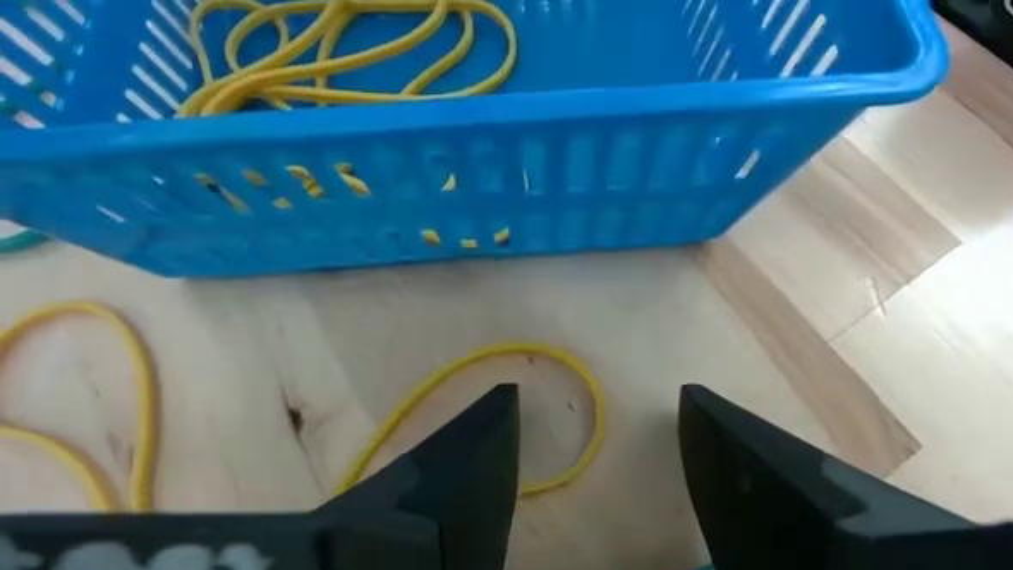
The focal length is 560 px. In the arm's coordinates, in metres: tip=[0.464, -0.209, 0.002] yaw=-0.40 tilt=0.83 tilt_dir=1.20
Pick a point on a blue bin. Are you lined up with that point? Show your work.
Blue bin: pixel (673, 100)
Spot straight below the gripper: (604, 413)
Offset right in the picture ≈ 0.007 m
Offset up in the picture ≈ 0.021 m
Picture right, in the arm's axes = (cos(yaw), sin(yaw)) = (cos(-0.40), sin(-0.40)) = (0.921, -0.389)
Picture up, in the arm's axes = (-sin(yaw), cos(yaw)) = (0.389, 0.921)
Move = offset right × picture right + offset up × picture up = 0.007 × (0.921, -0.389) + 0.021 × (0.389, 0.921) = (0.015, 0.017) m
New position = tip + move = (0.464, -0.209) + (0.015, 0.017) = (0.479, -0.192) m
Distance to move = √(0.015² + 0.017²) = 0.023 m
Lined up (within 0.02 m)? 0.023 ≥ 0.02, so no
